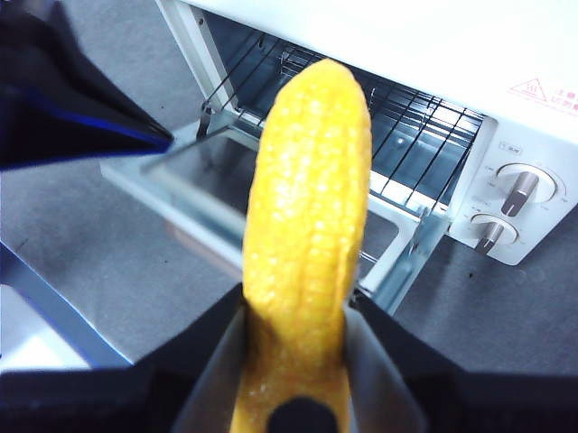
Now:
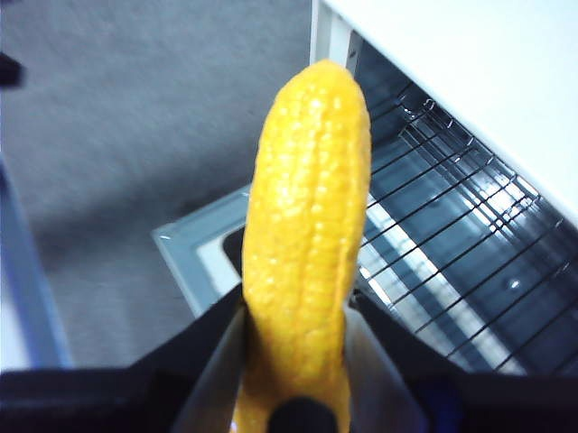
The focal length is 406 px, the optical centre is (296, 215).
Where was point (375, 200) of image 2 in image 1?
hidden
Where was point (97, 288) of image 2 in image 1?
[102, 280]
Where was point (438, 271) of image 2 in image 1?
hidden
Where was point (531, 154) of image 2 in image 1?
[318, 38]
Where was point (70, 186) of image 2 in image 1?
[49, 220]
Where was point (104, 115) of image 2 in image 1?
hidden
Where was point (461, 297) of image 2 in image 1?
hidden
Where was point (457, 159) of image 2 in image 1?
hidden
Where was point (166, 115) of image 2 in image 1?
hidden
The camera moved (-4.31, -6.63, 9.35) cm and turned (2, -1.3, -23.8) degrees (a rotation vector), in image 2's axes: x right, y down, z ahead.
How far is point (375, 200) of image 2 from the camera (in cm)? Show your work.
Match in image 1: hidden, so can't triangulate
Depth by eye: about 40.1 cm
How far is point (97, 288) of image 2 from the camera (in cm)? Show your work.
Match in image 1: (102, 280)
Lens distortion: small
Corrected for the turn = (102, 280) rotated by (-2, 1.3, 23.8) degrees = (100, 212)
Shift in y = 212 - 288 = -76 px
Pixels from centre = 212 - 215 = -3 px
Depth = (focal length * move down - pixels from centre * move ahead) / shift = (406 * (-6.63) - (-3) * 9.35) / (-76) = (-2691.78 - (-28.05)) / (-76) = -2663.73 / (-76) = 35.0 cm
